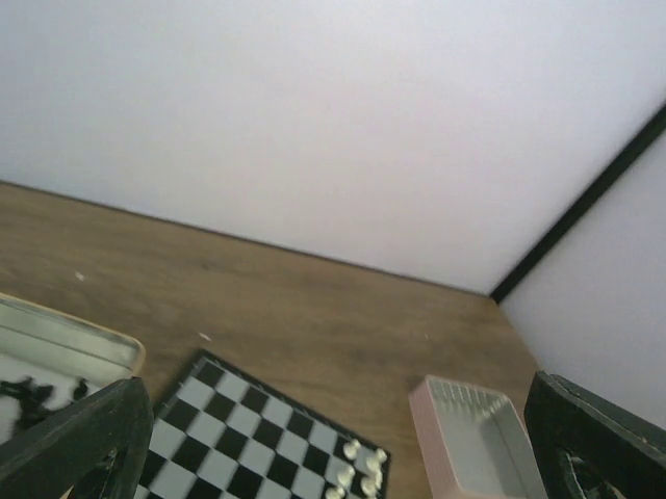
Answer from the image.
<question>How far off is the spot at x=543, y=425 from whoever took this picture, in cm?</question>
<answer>8.7 cm</answer>
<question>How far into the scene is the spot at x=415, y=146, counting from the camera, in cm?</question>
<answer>75.0 cm</answer>
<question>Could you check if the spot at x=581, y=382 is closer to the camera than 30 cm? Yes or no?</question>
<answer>no</answer>
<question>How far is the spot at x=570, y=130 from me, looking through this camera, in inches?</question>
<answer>31.8 in</answer>
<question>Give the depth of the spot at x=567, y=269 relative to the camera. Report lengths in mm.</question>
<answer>943 mm</answer>
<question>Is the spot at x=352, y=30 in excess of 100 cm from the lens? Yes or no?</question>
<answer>no</answer>
